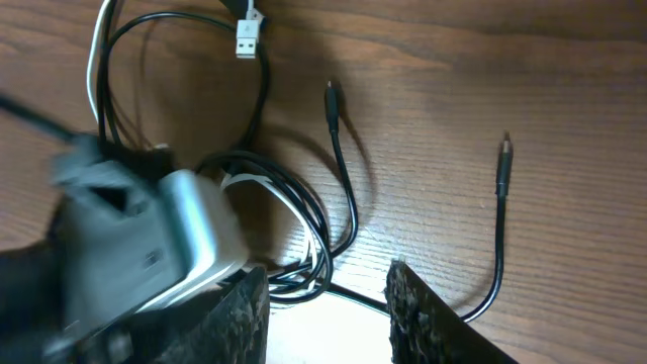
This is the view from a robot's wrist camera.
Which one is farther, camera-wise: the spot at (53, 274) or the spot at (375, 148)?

The spot at (375, 148)

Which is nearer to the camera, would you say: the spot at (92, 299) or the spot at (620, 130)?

The spot at (92, 299)

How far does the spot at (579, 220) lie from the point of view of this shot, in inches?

Approximately 7.4 in

